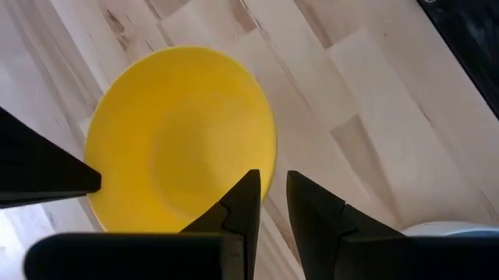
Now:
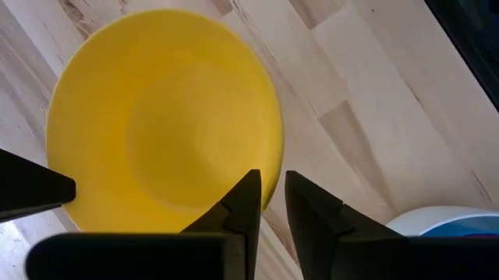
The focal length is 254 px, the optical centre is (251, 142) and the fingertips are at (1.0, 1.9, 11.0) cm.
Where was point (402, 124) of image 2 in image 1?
[411, 140]
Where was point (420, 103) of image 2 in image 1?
[430, 122]
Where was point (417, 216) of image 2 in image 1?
[423, 228]
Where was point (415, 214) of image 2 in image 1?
[422, 226]
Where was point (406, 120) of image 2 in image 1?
[415, 136]
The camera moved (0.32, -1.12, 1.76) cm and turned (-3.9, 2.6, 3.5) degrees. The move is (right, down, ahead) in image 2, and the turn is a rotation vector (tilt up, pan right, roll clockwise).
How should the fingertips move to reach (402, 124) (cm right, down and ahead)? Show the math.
Match in image 1: (411, 140)
Lens distortion: small, but the shift is too small to rely on once the turn is undone
Depth ≈ 23.3 cm
Right of the camera ≈ 14.1 cm
Down from the camera ≈ -1.7 cm
From the fingertips = (right, down, depth) − fingertips = (14.1, -1.7, 23.3) − (1.0, 1.9, 11.0) = (13.1, -3.6, 12.3) cm
Is that point where the fingertips would close? no
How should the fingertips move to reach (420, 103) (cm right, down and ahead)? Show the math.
Match in image 1: (430, 122)
Lens distortion: small
Without the rotation = (430, 122) rotated by (3.9, -2.6, -3.5) degrees = (413, 95)
Parallax in y = 95 − 103 = -8 px, too small to triangulate
Depth ≈ 23.1 cm
Right of the camera ≈ 15.6 cm
Down from the camera ≈ -3.6 cm
From the fingertips = (right, down, depth) − fingertips = (15.6, -3.6, 23.1) − (1.0, 1.9, 11.0) = (14.6, -5.5, 12.1) cm
Is that point where the fingertips would close? no
